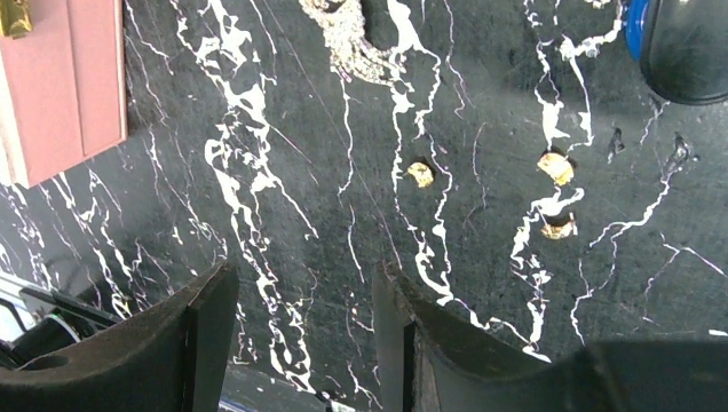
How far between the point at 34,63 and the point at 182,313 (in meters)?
0.22

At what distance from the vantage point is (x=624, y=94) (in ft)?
0.62

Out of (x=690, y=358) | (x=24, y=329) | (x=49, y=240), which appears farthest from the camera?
(x=24, y=329)

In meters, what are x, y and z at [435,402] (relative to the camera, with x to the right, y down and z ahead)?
(0.010, 0.026, 0.067)

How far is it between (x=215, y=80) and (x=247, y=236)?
0.11 meters

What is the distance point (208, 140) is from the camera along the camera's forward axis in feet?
1.00

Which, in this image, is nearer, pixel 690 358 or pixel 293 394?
pixel 690 358

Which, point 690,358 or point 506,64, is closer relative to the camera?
point 690,358

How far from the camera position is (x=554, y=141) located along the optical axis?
0.691ft

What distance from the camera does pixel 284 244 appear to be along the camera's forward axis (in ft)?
1.05

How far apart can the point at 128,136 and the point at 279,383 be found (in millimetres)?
232

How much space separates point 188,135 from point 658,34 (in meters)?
0.26

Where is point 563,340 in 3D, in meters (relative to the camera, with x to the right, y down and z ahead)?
(0.101, 0.068, 0.257)

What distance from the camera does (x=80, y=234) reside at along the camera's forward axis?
0.45 m

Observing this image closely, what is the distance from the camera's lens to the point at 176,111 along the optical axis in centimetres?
30.5

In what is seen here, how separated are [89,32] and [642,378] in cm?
31.2

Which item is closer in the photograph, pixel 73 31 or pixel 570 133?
pixel 570 133

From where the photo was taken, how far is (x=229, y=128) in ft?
0.96

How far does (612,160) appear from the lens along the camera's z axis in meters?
0.20

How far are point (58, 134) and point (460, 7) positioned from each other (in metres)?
0.24

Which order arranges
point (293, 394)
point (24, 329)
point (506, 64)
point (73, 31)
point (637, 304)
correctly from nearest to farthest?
1. point (506, 64)
2. point (637, 304)
3. point (73, 31)
4. point (293, 394)
5. point (24, 329)

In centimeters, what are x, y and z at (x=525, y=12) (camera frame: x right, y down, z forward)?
(6.0, -7.3, 19.1)

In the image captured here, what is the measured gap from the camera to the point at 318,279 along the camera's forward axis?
0.32m
